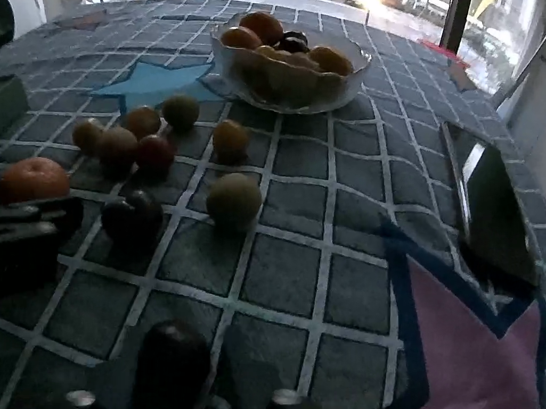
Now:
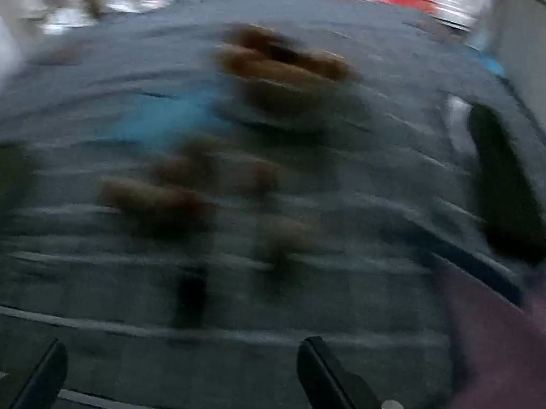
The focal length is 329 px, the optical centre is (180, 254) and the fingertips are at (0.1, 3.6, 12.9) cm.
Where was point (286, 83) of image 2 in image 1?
[283, 65]
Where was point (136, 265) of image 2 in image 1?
[84, 199]
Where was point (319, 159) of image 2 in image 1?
[302, 146]
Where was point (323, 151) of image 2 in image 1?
[310, 141]
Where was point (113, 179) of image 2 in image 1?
[87, 123]
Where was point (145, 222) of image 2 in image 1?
[104, 163]
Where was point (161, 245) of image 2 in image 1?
[115, 187]
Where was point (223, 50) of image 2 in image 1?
[232, 29]
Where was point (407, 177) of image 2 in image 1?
[393, 181]
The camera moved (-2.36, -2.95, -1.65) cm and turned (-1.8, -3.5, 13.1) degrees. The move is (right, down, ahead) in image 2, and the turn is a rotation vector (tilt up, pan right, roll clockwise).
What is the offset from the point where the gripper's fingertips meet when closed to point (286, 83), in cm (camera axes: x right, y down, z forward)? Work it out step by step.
In image 1: (283, 65)
Lens distortion: too large to triangulate
Estimated depth ≈ 18.7 cm
Right of the camera ≈ 7.0 cm
Down from the camera ≈ -11.3 cm
Offset = (right, down, depth) - fingertips = (7.0, -11.3, 18.7) - (0.1, 3.6, 12.9) = (6.9, -14.9, 5.8) cm
Between the fingers? no
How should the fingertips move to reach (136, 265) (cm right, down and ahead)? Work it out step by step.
In image 1: (84, 199)
Lens distortion: small
With the camera's turn undone = (84, 199) rotated by (1.8, 3.5, -13.1) degrees = (94, 210)
Shift in y = 210 - 265 = -55 px
Pixels from centre = 210 - 254 = -44 px
Depth = (focal length · move down - pixels from centre · move ahead) / shift = (329 · (-2.95) - (-44) · (-1.65)) / (-55) = (-970.55 - 72.6) / (-55) = -1043.15 / (-55) = 19.0 cm
Right of the camera = (x - centre x) · depth / focal length = (136 - 180) · 19.0 / 329 = -2.5 cm
Down from the camera = (y - centre y) · depth / focal length = (265 - 254) · 19.0 / 329 = 0.6 cm
Offset = (right, down, depth) - fingertips = (-2.5, 0.6, 19.0) - (0.1, 3.6, 12.9) = (-2.6, -3.0, 6.1) cm
Between the fingers? no
